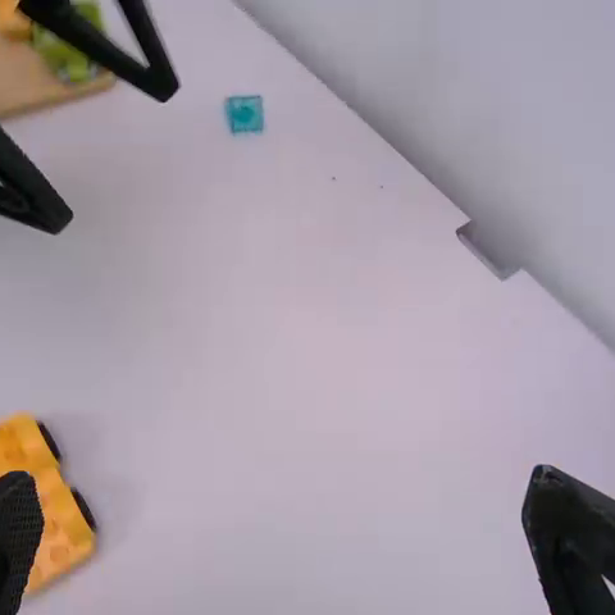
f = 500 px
Does the teal block measure less than 8 cm from side to side? True or false?
true

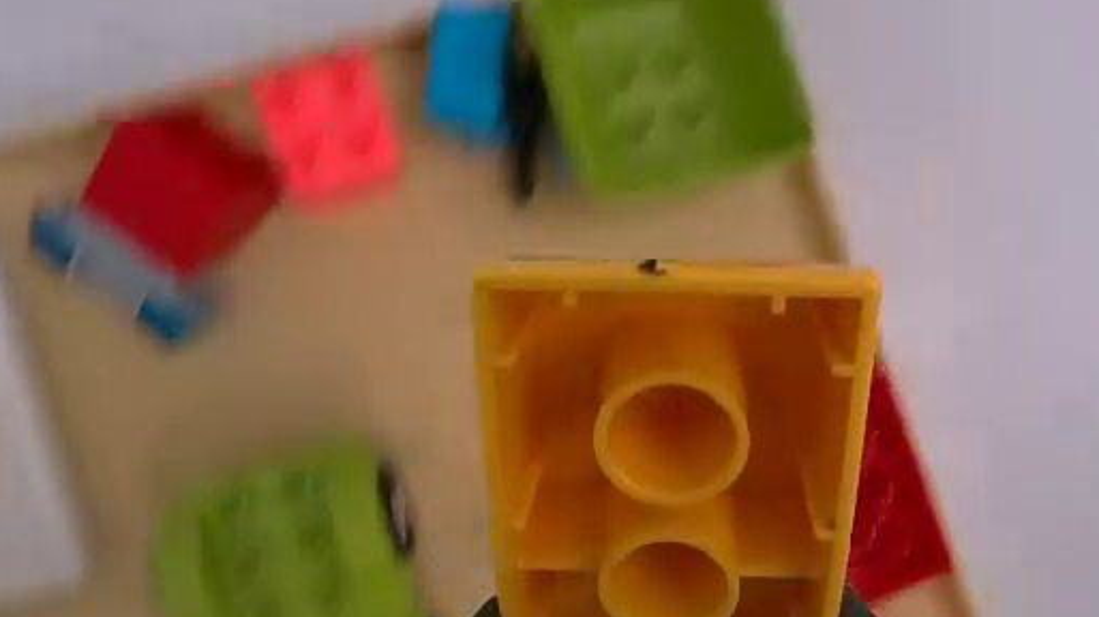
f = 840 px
Does the bright red brick measure less than 1 cm from side to side? True or false?
false

